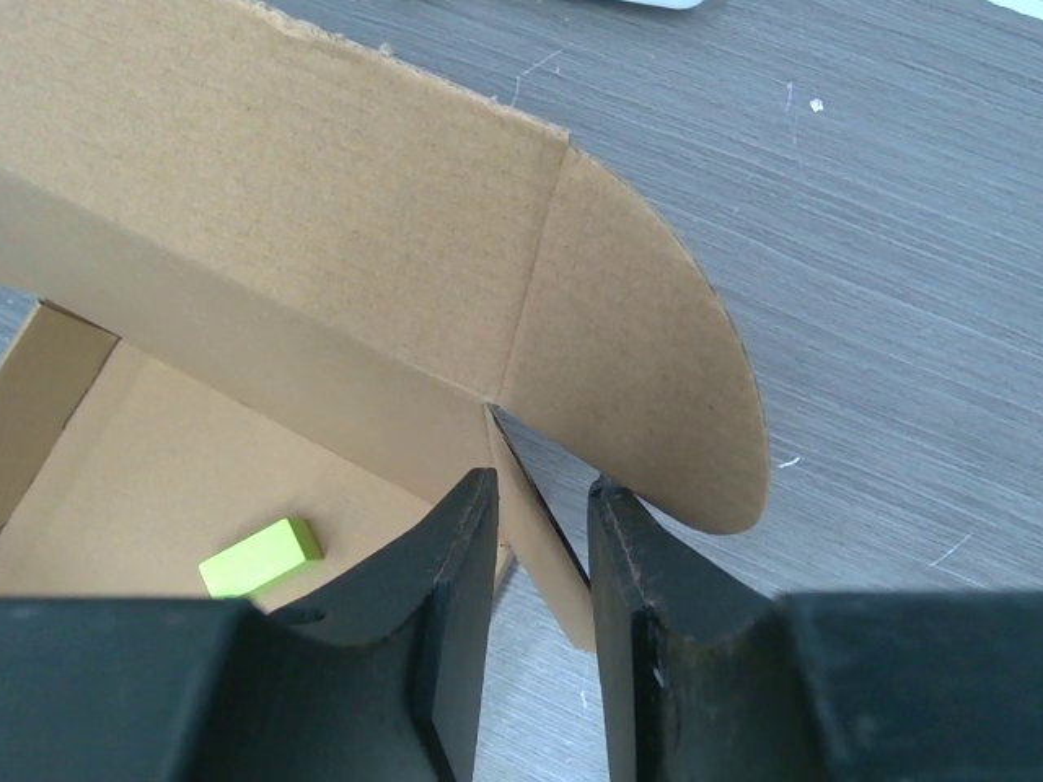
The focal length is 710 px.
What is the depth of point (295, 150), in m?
0.121
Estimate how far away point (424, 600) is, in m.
0.079
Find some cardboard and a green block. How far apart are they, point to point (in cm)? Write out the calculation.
Cardboard: pixel (356, 259), depth ~ 12.7 cm
Green block: pixel (274, 549), depth ~ 34.9 cm
Gap across the image ~ 14.3 cm
Depth gap = 34.9 - 12.7 = 22.2 cm
Distance = sqrt(gap across the image**2 + depth gap**2) = sqrt(14.3**2 + 22.2**2) = 26.4 cm
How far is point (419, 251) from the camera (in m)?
0.121
